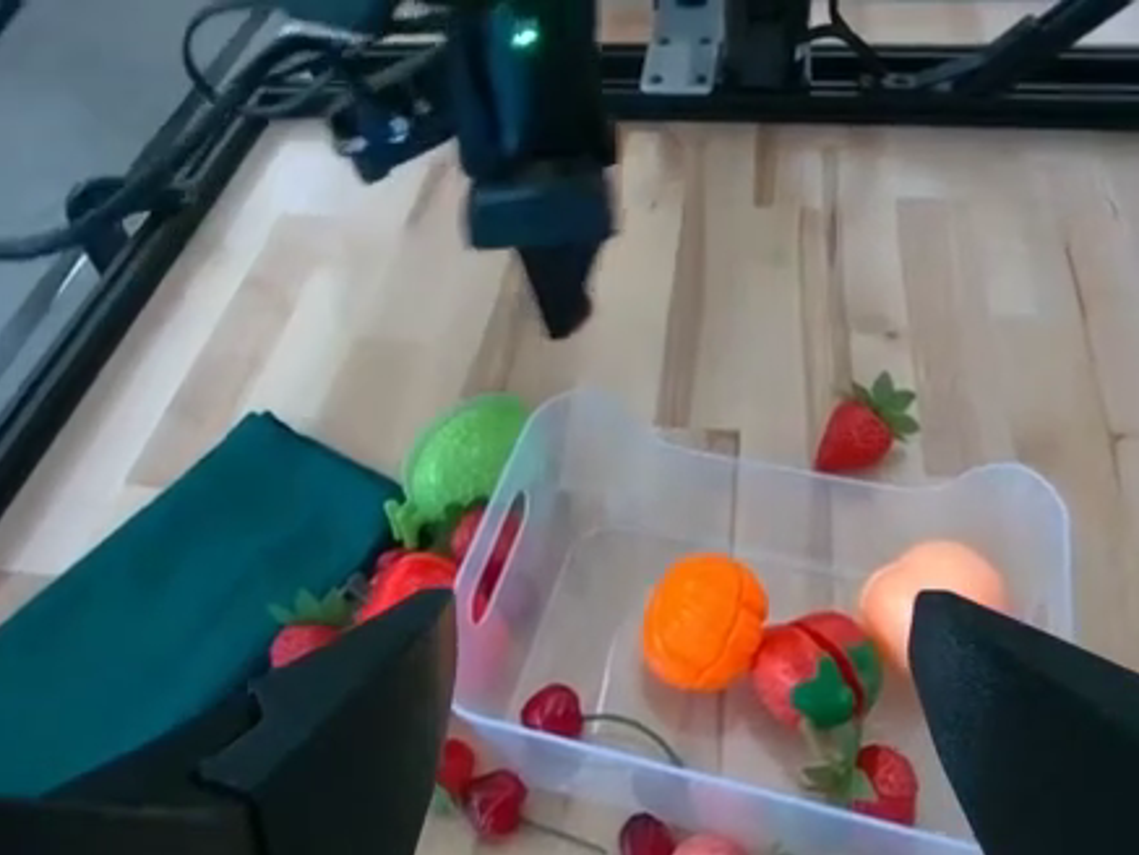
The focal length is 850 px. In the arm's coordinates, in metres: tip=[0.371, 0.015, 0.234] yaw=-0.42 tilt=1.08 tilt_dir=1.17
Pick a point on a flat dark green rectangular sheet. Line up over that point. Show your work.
Flat dark green rectangular sheet: at (56, 650)
Going straight down, the gripper lands: below the picture
Gap right in the picture: about -0.262 m
Gap up in the picture: about 0.127 m
Picture right, in the arm's axes = (cos(yaw), sin(yaw)) = (cos(-0.42), sin(-0.42)) = (0.913, -0.408)
Picture up, in the arm's axes = (-sin(yaw), cos(yaw)) = (0.408, 0.913)
Move = gap right * picture right + gap up * picture up = -0.262 * (0.913, -0.408) + 0.127 * (0.408, 0.913) = (-0.187, 0.223) m
Goal = tip + move = (0.371, 0.015) + (-0.187, 0.223) = (0.184, 0.238) m
Length of the move = sqrt((-0.187)^2 + 0.223^2) = 0.291 m
Lined up already (within 0.02 m)? 0.291 >= 0.02, so no
